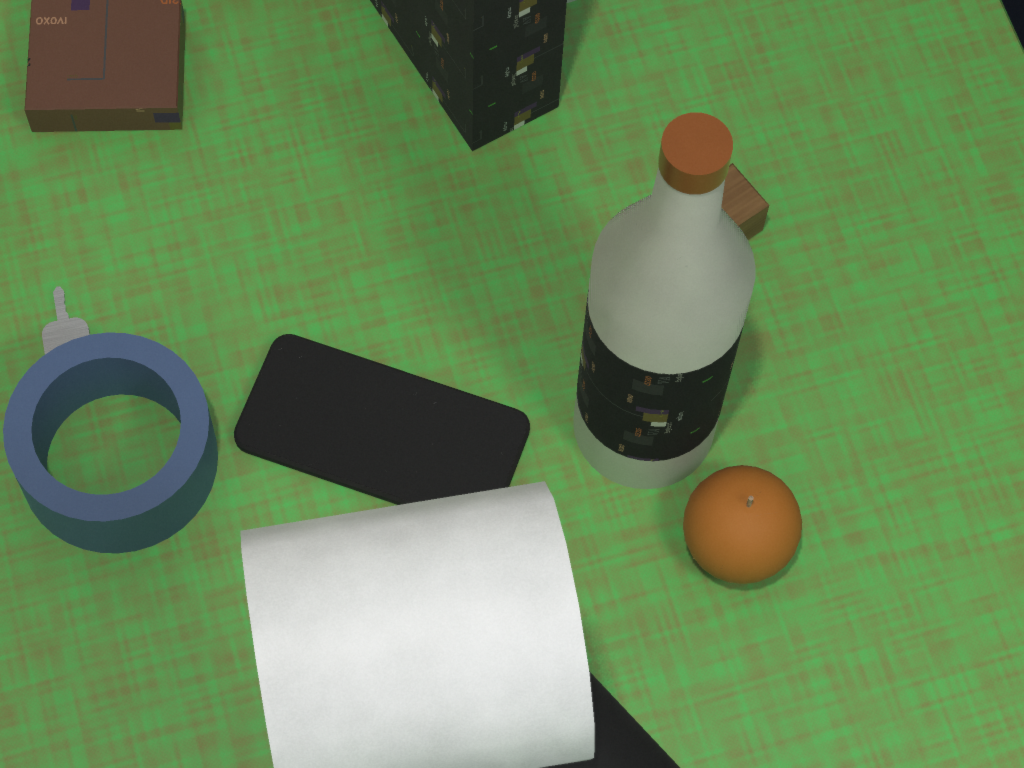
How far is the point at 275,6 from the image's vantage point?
4.370 ft

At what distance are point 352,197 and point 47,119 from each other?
0.577 ft

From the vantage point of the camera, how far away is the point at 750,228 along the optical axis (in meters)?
1.262

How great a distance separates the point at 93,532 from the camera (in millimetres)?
1167

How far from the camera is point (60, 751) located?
1.152 m

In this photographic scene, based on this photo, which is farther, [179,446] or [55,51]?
[55,51]

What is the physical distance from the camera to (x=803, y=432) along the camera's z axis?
4.038 feet

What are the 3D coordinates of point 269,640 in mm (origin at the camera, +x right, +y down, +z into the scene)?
(-85, 90, 803)

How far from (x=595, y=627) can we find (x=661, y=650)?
0.118 feet

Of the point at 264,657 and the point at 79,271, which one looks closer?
the point at 264,657

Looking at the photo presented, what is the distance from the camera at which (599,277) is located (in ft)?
3.452

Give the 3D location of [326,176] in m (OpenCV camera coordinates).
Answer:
(-0.104, -0.117, 1.288)

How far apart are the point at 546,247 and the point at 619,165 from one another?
0.219ft

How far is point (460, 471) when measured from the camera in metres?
1.209

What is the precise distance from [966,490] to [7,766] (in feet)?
1.698

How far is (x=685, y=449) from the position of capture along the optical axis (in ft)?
3.857

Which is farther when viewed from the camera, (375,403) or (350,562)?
(375,403)
